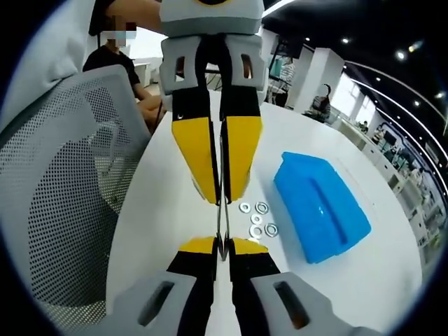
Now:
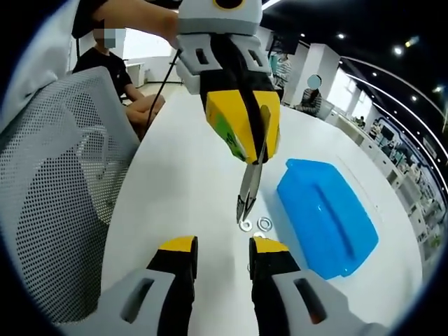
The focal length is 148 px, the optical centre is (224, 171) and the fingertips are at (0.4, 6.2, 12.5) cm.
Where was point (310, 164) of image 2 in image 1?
[305, 158]
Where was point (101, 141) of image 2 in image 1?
[110, 137]
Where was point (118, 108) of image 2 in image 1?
[133, 104]
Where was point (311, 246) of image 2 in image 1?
[305, 228]
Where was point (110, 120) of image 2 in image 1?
[126, 115]
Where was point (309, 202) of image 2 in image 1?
[304, 193]
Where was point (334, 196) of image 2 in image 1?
[328, 189]
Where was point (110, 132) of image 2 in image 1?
[125, 127]
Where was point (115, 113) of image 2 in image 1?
[131, 108]
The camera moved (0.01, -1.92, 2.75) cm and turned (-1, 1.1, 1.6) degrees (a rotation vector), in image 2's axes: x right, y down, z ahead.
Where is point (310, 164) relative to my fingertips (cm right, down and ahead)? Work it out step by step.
In image 1: (305, 158)
Lens distortion: large, but it has little effect on this depth
Corrected for the turn = (305, 158) rotated by (1, -1.1, -1.6) degrees = (301, 153)
Disparity in y = 153 - 164 = -11 px
Pixels from centre = 153 - 171 = -18 px
Depth = (focal length * move down - pixels from centre * move ahead) / disparity = (148 * (-1.92) - (-18) * 2.75) / (-11) = (-284.16 - (-49.5)) / (-11) = -234.66 / (-11) = 21.3 cm
Right of the camera ~ 14.0 cm
Down from the camera ~ -1.0 cm
Offset = (right, down, depth) - fingertips = (14.0, -1.0, 21.3) - (0.4, 6.2, 12.5) = (13.6, -7.2, 8.8) cm
Between the fingers? no
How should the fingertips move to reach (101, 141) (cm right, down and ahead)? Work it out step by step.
In image 1: (110, 137)
Lens distortion: too large to triangulate
Depth ~ 16.3 cm
Right of the camera ~ -18.6 cm
Down from the camera ~ -4.4 cm
Offset = (right, down, depth) - fingertips = (-18.6, -4.4, 16.3) - (0.4, 6.2, 12.5) = (-19.0, -10.6, 3.8) cm
Between the fingers? no
